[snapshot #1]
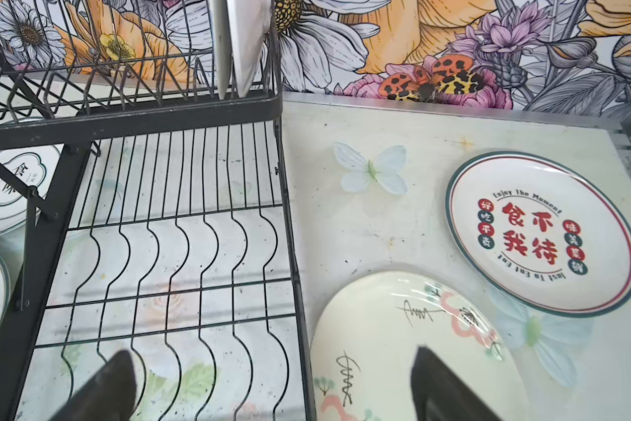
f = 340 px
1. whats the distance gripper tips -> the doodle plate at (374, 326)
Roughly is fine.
31 centimeters
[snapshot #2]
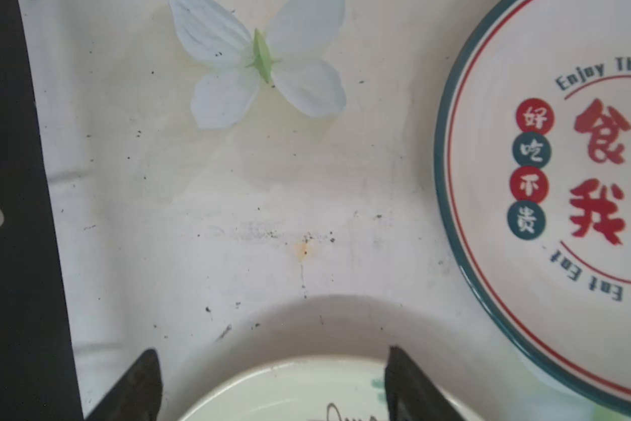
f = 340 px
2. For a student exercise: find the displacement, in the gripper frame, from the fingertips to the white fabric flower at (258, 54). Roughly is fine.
left 1 centimeter, up 6 centimeters, forward 14 centimeters
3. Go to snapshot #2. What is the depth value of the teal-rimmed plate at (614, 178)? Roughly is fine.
17 centimeters
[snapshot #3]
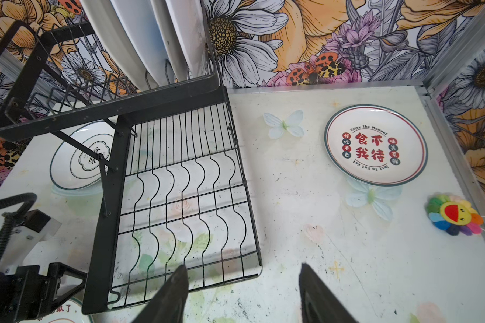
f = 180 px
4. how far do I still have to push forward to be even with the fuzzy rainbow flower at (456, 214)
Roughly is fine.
19 centimeters
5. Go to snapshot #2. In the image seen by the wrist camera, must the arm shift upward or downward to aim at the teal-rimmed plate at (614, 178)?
up
